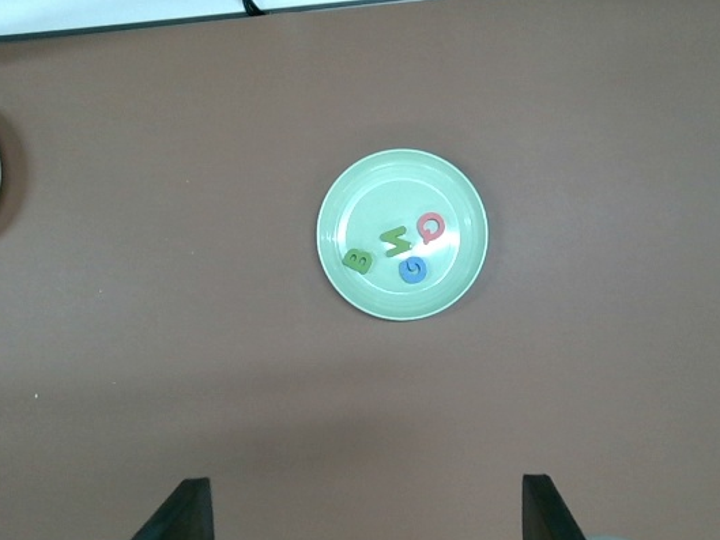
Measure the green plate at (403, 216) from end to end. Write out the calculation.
Actual size ≈ 19.8 cm
Edges: (402, 150), (402, 320)
Size in the image = 320 - 150 = 170 px
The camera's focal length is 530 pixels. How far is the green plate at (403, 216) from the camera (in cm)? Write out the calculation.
Depth = focal length · actual size / size in the image = 530 · 19.8 / 170 = 61.7 cm
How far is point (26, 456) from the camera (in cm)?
64.2
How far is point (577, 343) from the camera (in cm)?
62.7
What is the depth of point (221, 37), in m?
0.64
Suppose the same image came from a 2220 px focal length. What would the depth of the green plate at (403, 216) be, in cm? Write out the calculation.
Depth = focal length · actual size / size in the image = 2220 · 19.8 / 170 = 258.6 cm
